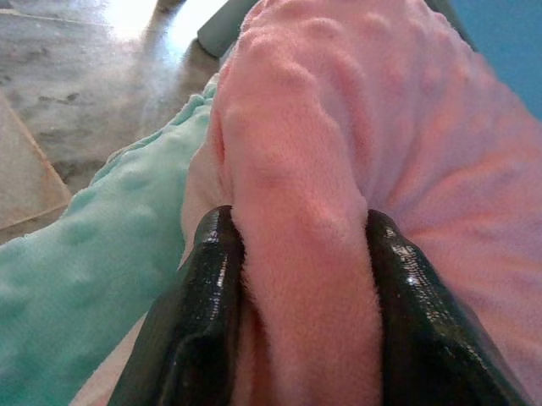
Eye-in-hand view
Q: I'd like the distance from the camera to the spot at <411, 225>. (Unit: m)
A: approximately 0.108 meters
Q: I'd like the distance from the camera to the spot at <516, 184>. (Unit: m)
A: approximately 0.121 meters
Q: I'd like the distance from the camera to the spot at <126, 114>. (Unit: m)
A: approximately 0.639 meters
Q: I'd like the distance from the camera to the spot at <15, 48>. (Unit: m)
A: approximately 0.553 meters
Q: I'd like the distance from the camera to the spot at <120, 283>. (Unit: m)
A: approximately 0.118 meters
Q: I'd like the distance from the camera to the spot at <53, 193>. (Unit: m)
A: approximately 0.485 meters
